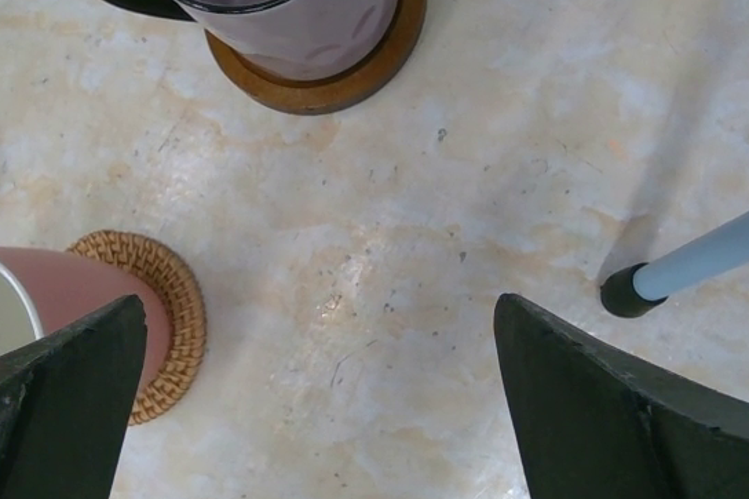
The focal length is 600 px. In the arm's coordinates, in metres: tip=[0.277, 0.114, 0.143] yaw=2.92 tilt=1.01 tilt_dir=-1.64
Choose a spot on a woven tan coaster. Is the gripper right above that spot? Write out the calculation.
Woven tan coaster: pixel (170, 305)
Spot straight below the gripper: (389, 304)
Gap right in the picture ~ -0.108 m
Gap up in the picture ~ -0.001 m
Picture right, in the arm's axes = (cos(yaw), sin(yaw)) = (cos(2.92), sin(2.92)) = (-0.976, 0.220)
Picture up, in the arm's axes = (-sin(yaw), cos(yaw)) = (-0.220, -0.976)
Move = gap right * picture right + gap up * picture up = -0.108 * (-0.976, 0.220) + (-0.001) * (-0.220, -0.976) = (0.106, -0.023) m
New position = tip + move = (0.277, 0.114) + (0.106, -0.023) = (0.383, 0.091) m
Distance to move = sqrt(0.106**2 + (-0.023)**2) = 0.108 m
Lined up (within 0.02 m)? 0.108 >= 0.02, so no
